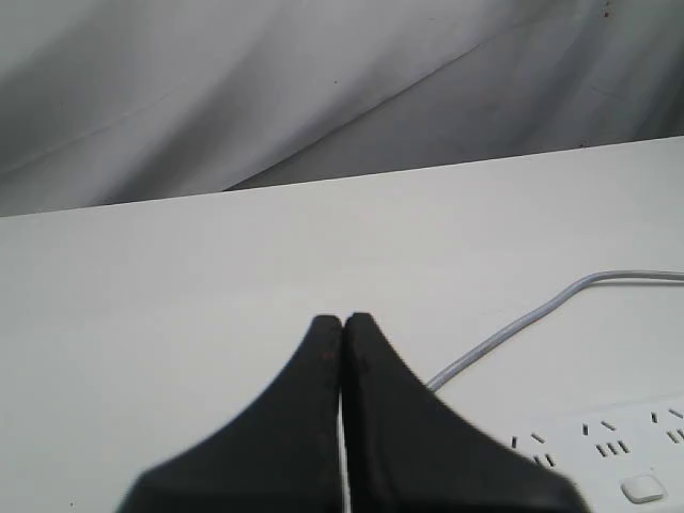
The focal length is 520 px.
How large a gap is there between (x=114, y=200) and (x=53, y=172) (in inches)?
4.08

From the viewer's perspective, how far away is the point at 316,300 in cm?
47.0

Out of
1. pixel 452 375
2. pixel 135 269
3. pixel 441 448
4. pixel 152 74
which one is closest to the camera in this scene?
pixel 441 448

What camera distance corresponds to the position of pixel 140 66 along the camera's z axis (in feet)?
2.773

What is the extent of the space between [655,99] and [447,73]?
0.475 m

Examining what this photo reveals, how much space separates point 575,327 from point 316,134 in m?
0.657

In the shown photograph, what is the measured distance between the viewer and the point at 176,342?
1.419ft

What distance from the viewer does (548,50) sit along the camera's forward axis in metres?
1.006

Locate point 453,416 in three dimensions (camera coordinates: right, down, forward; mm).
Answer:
(16, 26, 76)

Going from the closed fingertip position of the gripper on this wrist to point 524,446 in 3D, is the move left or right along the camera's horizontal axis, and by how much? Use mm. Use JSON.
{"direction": "right", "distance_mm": 94}

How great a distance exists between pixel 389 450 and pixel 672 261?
0.514m

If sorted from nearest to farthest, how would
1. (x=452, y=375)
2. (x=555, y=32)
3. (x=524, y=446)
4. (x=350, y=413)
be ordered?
1. (x=350, y=413)
2. (x=524, y=446)
3. (x=452, y=375)
4. (x=555, y=32)

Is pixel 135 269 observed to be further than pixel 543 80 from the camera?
No

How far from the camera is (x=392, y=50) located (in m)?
0.933

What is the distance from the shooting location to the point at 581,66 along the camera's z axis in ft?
3.400

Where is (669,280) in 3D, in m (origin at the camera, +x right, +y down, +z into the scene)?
(0.282, 0.041, 0.455)

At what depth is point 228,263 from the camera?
1.780 feet

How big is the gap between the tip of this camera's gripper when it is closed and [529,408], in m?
0.266

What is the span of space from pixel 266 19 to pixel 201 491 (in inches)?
35.19

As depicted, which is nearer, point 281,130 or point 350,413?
point 350,413

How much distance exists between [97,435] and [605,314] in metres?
0.384

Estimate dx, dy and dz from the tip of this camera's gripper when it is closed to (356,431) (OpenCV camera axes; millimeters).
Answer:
(1, 2, -31)

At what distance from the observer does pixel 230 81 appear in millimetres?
890

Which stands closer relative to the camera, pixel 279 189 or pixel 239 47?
pixel 279 189

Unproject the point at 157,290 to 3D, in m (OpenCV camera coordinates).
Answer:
(-0.175, 0.055, 0.507)

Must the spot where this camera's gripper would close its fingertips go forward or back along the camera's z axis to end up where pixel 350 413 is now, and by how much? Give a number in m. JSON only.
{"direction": "back", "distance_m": 0.020}

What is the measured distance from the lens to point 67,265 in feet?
1.856
